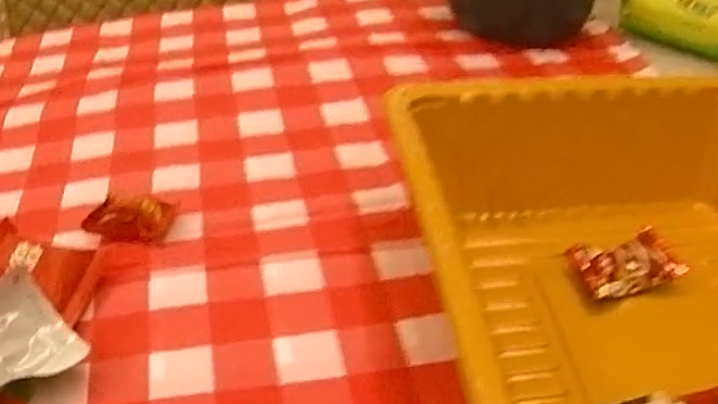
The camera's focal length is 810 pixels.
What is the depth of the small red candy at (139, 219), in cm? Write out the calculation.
Actual size ≈ 4.7 cm
Edges: (85, 219), (174, 219)
Size in the image = 174 - 85 = 89 px
Depth = focal length · actual size / size in the image = 810 · 4.7 / 89 = 42.8 cm
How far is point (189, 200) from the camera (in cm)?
45.3
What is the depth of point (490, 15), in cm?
56.7
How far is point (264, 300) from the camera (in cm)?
37.8
